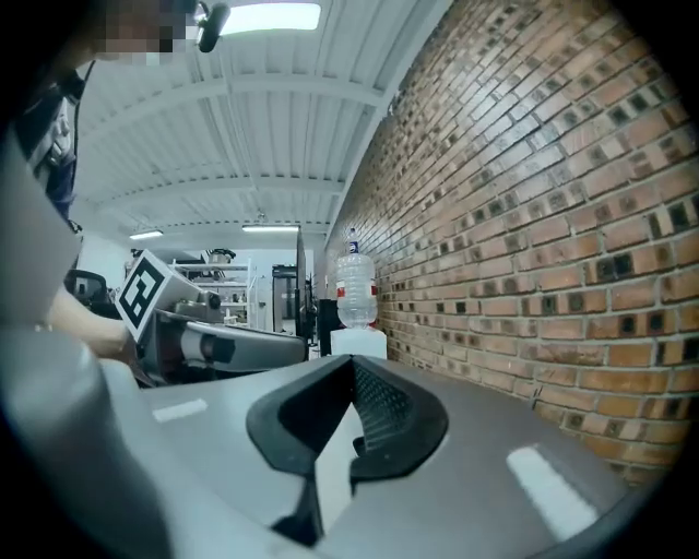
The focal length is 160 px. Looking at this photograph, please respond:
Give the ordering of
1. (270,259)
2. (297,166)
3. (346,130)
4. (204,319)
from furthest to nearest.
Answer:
(270,259) > (297,166) > (346,130) > (204,319)

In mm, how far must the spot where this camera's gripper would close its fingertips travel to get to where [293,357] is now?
50

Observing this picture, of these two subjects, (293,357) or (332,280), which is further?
(332,280)

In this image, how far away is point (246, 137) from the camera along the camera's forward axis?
133.8 cm

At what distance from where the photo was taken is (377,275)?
1.232m

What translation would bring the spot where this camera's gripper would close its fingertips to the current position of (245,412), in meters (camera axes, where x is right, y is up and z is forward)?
(-0.029, 0.008, -0.067)

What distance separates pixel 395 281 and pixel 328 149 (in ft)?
6.133

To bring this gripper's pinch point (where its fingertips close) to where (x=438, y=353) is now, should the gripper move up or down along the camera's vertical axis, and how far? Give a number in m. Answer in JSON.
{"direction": "down", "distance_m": 0.282}

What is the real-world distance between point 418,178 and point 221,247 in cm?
433.2

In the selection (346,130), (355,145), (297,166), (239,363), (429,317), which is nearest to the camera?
(239,363)

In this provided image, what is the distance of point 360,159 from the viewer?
1.503 meters

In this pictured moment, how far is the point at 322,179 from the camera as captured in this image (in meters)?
2.300

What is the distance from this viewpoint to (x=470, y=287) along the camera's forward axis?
19.99 inches

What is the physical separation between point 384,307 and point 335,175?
2.116m

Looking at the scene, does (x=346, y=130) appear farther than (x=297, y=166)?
No

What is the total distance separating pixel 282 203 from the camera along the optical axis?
2812 mm

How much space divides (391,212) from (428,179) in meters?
0.364

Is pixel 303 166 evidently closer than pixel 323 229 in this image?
Yes

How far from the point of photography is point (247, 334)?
11.2cm

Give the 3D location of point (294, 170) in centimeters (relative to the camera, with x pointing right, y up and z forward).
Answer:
(-85.7, 151.5, 205.1)

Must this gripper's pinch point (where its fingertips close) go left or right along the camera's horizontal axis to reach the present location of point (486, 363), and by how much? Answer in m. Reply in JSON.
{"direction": "right", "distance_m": 0.442}

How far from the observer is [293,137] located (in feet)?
4.911

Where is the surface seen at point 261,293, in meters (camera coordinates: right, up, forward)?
(-2.618, -0.468, 4.296)

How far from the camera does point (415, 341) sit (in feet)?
2.620

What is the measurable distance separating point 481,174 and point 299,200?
2954 mm

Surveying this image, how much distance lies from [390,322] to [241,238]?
3964mm

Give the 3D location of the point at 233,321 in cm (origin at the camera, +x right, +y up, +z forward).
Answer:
(-234.1, -87.0, 272.0)
